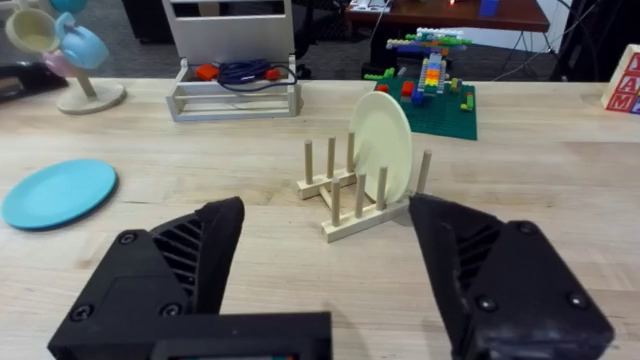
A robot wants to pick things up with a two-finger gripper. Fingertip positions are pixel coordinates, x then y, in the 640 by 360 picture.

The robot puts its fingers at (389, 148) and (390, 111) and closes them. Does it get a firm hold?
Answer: Yes

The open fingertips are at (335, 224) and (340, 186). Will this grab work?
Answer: Yes

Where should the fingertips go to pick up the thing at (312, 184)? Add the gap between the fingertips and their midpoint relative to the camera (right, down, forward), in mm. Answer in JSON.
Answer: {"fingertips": [[344, 118], [414, 125]], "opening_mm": 66, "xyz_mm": [52, -50, 347]}

